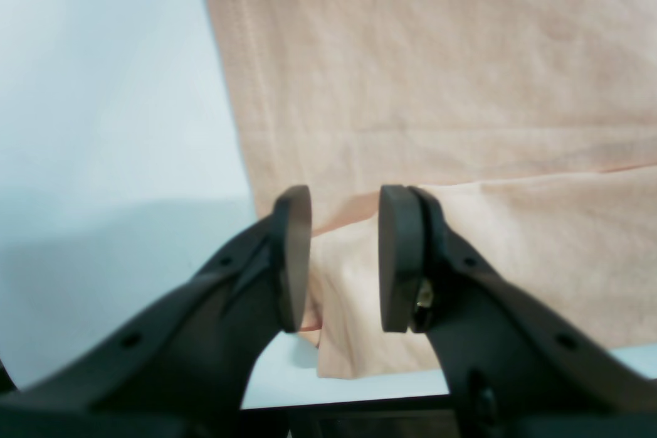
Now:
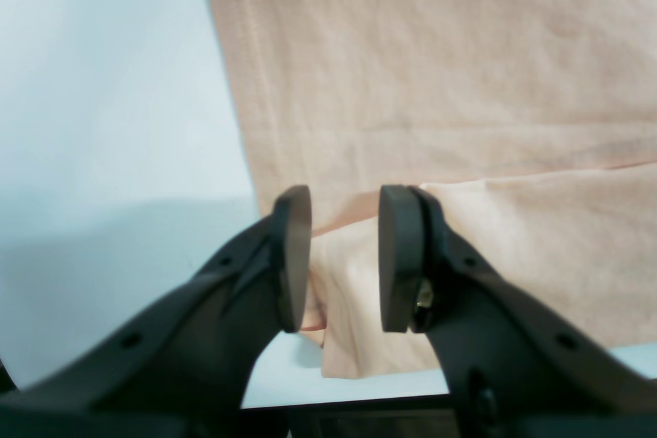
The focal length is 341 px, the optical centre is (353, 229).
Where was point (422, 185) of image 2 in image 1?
[420, 186]
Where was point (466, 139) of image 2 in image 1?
[461, 141]
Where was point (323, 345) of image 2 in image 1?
[318, 345]
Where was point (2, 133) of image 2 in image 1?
[1, 134]
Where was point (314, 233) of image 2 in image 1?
[313, 233]
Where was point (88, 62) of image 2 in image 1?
[87, 63]
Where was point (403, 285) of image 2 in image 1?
on the gripper
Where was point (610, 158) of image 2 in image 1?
[605, 160]
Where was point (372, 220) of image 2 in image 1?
[368, 221]
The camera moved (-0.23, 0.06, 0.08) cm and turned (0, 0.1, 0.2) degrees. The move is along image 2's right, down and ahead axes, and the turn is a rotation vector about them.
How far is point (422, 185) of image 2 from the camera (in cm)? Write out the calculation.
Same point in image 1: (420, 186)
Lens distortion: small
With the camera's turn undone = (420, 186) rotated by (0, -0.1, -0.2) degrees = (419, 186)
Parallax in x = 419 - 422 = -3 px, too small to triangulate
Depth ≈ 16.5 cm
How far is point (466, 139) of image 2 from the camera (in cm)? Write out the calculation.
Same point in image 1: (461, 141)
Lens distortion: small
With the camera's turn undone = (461, 141) rotated by (0, -0.1, -0.2) degrees = (460, 141)
Parallax in x = 460 - 466 = -6 px, too small to triangulate
Depth ≈ 15.8 cm
